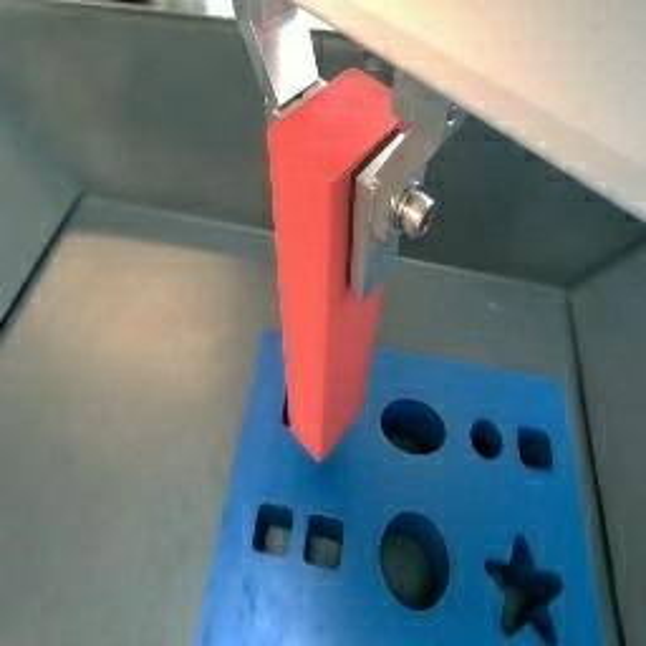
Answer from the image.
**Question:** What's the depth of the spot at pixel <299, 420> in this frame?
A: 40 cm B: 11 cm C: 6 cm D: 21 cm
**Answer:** D

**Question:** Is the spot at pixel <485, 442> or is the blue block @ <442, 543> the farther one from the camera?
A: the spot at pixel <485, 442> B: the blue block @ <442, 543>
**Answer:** A

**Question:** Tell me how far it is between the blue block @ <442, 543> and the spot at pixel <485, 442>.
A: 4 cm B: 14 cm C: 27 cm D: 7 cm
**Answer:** D

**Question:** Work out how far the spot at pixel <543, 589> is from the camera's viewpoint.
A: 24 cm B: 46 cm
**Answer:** A

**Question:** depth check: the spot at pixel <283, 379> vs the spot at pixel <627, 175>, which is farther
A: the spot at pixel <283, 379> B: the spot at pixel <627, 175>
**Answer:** A

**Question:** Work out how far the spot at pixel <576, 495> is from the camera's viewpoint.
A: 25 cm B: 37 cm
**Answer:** A

